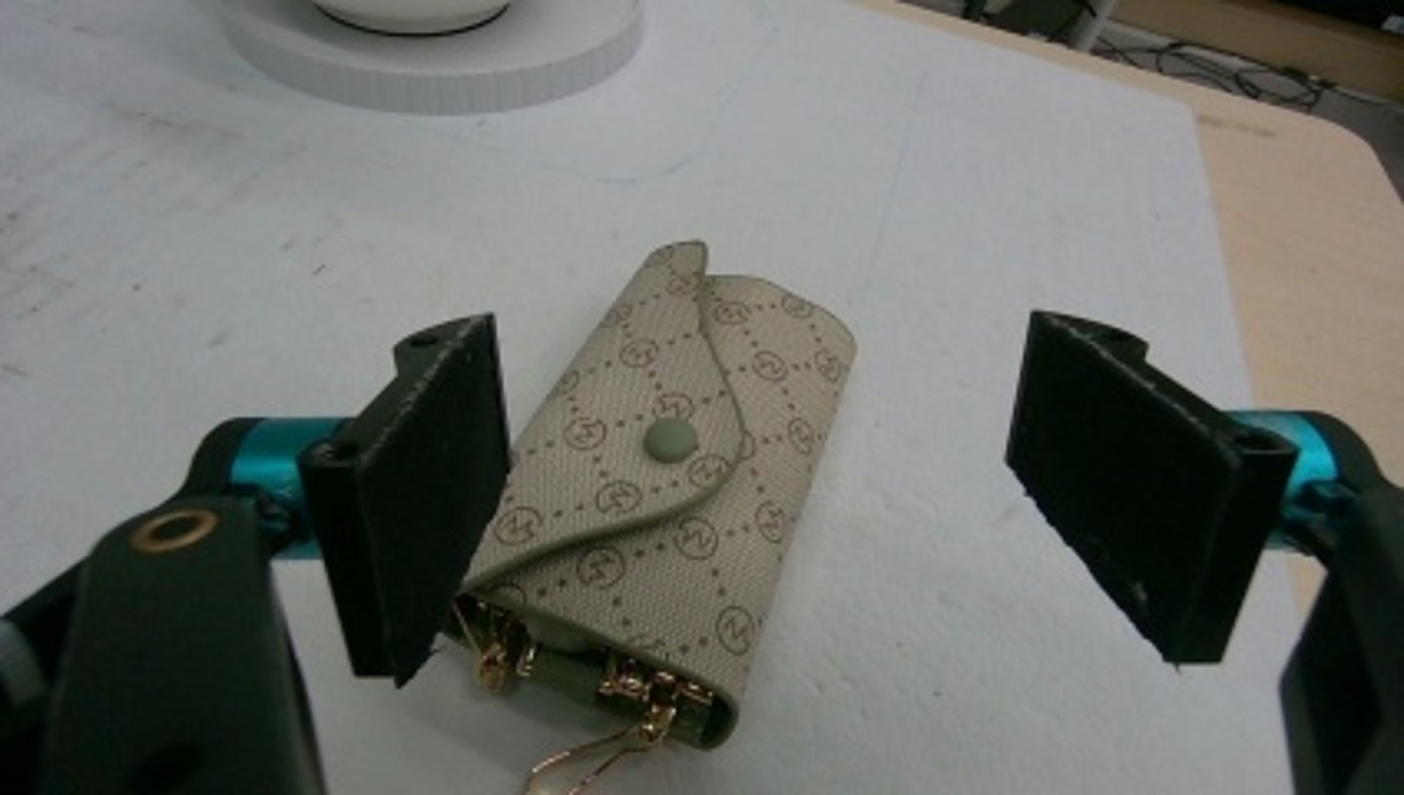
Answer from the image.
the beige patterned key pouch width estimate (centimetres): 5.8
